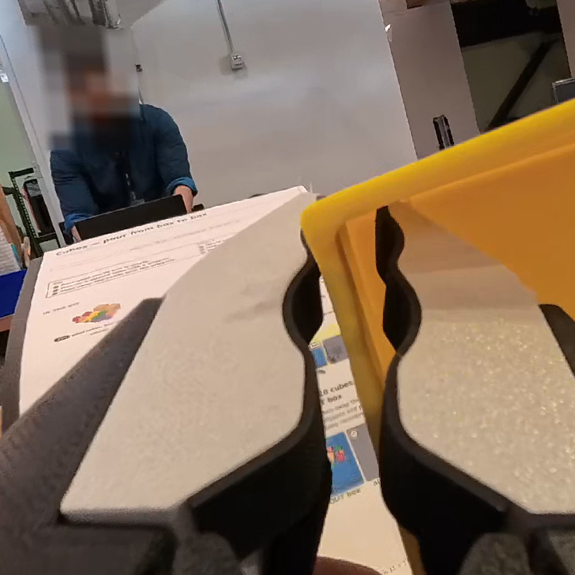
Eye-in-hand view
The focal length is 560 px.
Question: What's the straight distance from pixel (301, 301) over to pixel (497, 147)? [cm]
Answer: 4.7 centimetres.

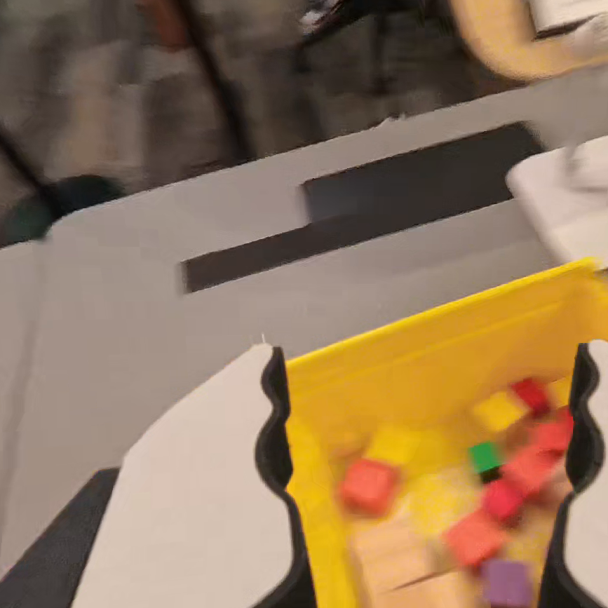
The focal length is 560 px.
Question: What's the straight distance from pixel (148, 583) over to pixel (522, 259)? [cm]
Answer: 46.1 centimetres.

